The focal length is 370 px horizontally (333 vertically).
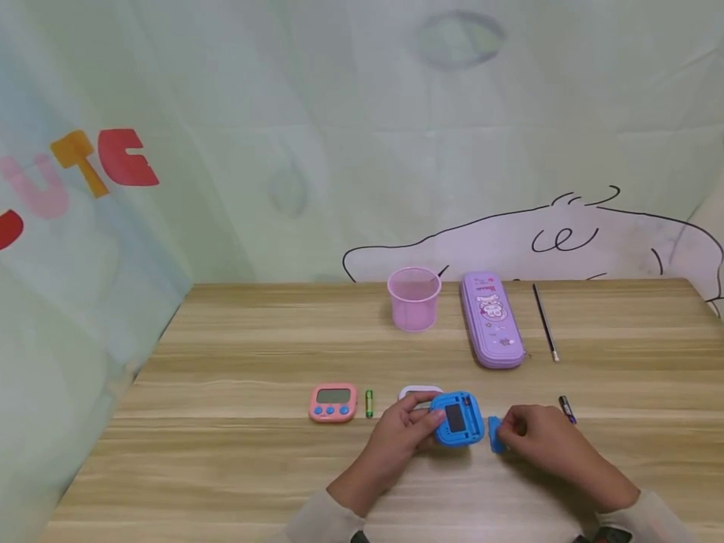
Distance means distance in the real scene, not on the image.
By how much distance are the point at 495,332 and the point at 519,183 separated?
0.882 ft

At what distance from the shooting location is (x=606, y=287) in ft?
2.22

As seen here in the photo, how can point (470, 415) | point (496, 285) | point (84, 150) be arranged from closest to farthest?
point (470, 415) < point (84, 150) < point (496, 285)

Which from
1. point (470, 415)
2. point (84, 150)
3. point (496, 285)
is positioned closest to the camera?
point (470, 415)

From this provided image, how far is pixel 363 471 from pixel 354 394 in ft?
0.46

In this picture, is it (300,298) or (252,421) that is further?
(300,298)

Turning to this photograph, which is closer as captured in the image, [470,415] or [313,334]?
[470,415]

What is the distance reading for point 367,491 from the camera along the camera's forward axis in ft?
1.37

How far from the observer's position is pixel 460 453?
0.49 metres

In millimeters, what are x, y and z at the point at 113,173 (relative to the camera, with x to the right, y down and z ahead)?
(-368, -161, 580)

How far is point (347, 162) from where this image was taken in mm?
562

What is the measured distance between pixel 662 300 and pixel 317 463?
0.67m

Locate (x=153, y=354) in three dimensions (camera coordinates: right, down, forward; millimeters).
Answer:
(-348, 154, 649)

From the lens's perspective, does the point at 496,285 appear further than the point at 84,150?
Yes

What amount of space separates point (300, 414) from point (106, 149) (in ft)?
1.67

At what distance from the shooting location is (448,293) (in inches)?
27.73

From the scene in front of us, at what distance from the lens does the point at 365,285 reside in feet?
2.44

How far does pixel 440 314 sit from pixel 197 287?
0.48 meters

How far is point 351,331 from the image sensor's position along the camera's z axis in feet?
2.17

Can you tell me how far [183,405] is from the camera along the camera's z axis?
575mm

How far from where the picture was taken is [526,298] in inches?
26.73

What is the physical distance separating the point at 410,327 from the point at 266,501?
341 millimetres

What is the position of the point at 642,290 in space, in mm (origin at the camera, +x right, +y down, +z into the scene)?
(534, 40, 663)
